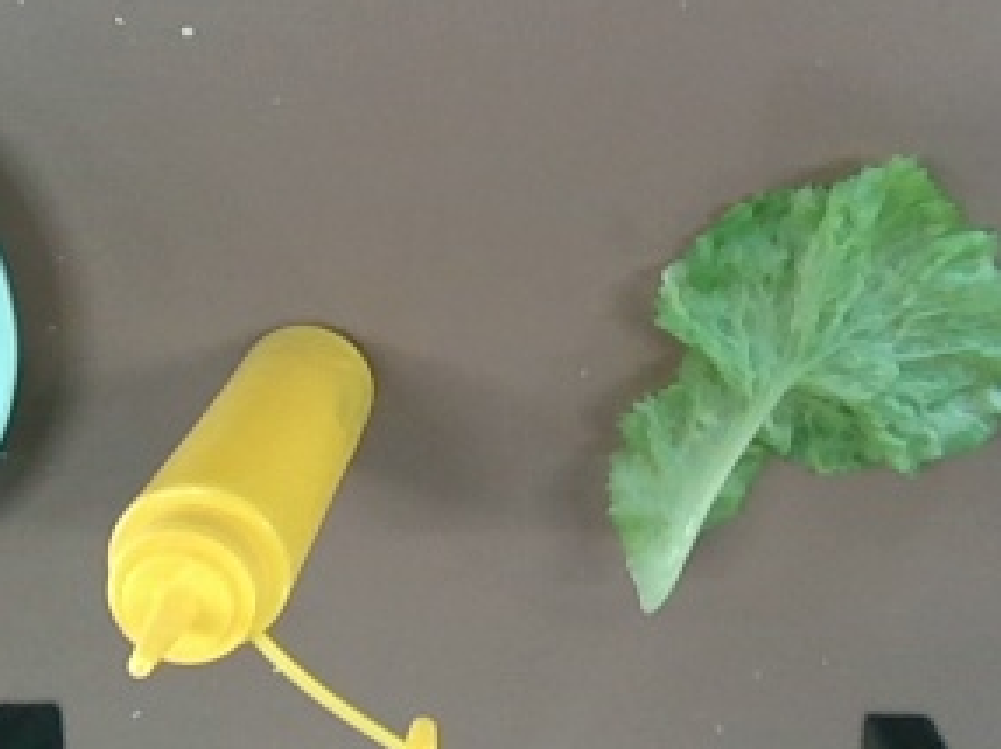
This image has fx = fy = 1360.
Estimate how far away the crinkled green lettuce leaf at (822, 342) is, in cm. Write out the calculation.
Physical size ≈ 14.7 cm
Endpoints: (613, 450), (999, 252)
Size in pixels = √((999 − 613)² + (450 − 252)²) = 434 px
Distance from the camera = focal length × physical size / size in pixels = 1360 × 14.7 / 434 = 46.1 cm
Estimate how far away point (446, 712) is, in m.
0.518
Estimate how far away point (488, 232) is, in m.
0.464
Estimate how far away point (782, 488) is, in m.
0.489
